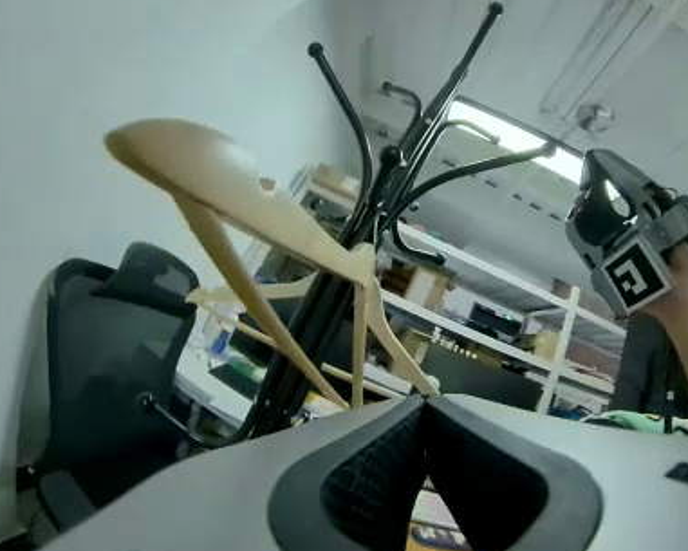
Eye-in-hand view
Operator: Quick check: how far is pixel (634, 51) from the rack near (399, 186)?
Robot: around 56.8 in
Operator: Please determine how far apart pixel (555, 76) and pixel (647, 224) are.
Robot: around 67.1 in
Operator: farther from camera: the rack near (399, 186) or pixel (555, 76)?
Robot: pixel (555, 76)
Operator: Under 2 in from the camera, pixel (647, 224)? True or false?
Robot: false
